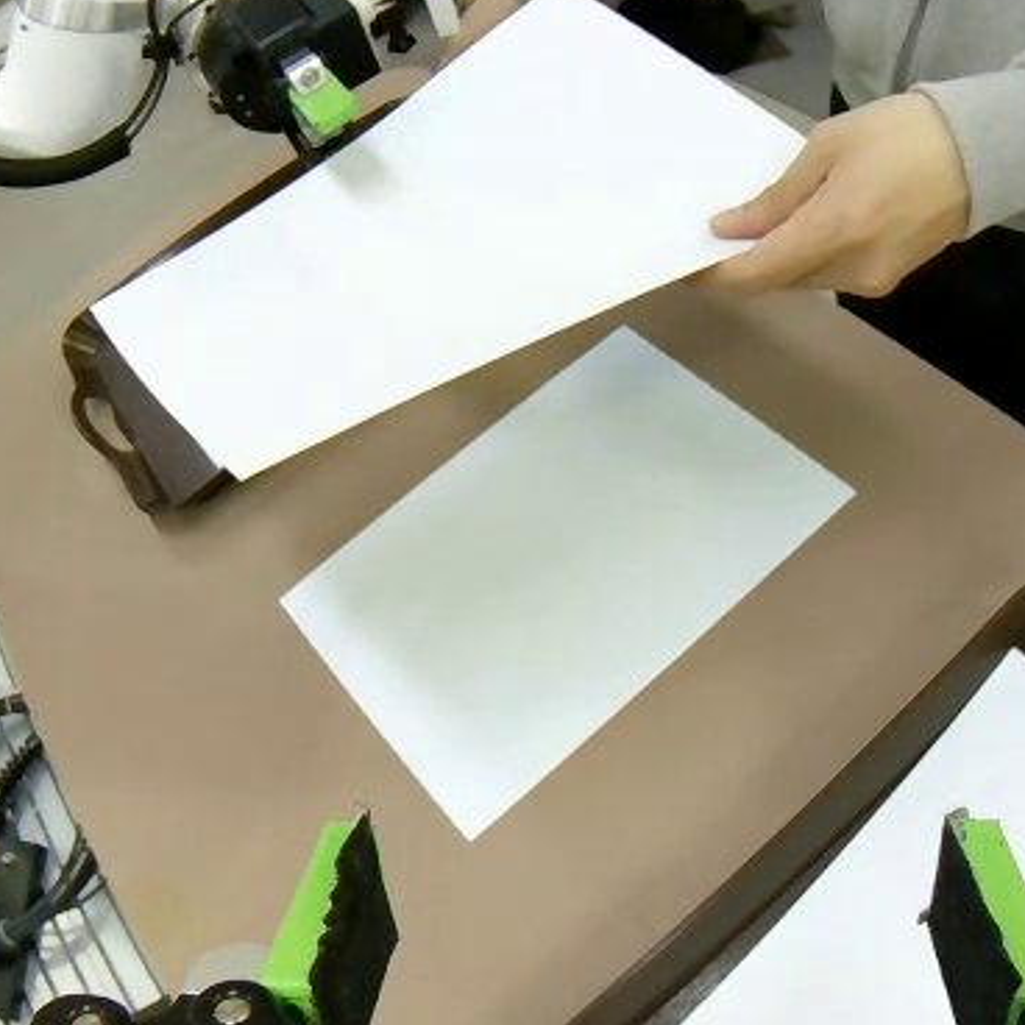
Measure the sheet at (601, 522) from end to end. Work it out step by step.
Real size ≈ 29.3 cm
Opposite edges: (373, 722), (736, 405)
Size in pixels = √((736 - 373)² + (722 - 405)²) = 482 px
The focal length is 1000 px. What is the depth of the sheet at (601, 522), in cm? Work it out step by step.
Distance = focal length · real size / size in pixels = 1000 · 29.3 / 482 = 60.8 cm
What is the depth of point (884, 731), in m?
0.484
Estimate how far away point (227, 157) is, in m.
2.562
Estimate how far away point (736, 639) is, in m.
0.545
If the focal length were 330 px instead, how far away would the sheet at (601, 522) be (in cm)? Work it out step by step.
Distance = focal length · real size / size in pixels = 330 · 29.3 / 482 = 20.1 cm
